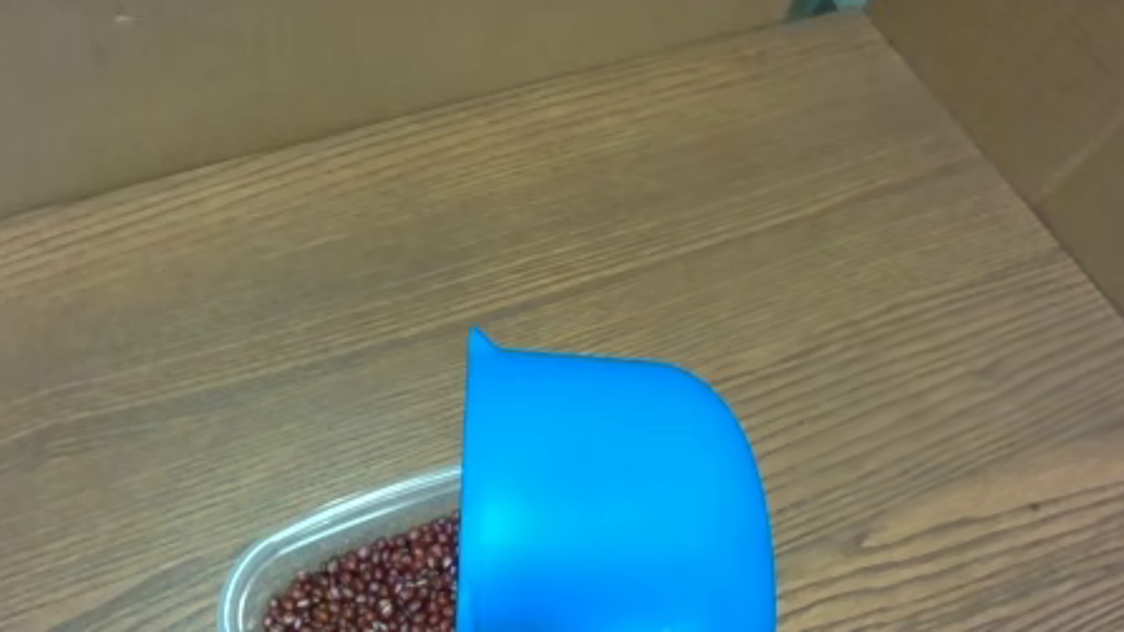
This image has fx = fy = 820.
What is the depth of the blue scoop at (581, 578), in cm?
9.7
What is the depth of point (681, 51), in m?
0.60
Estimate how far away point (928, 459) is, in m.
0.47
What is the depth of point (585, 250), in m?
0.52
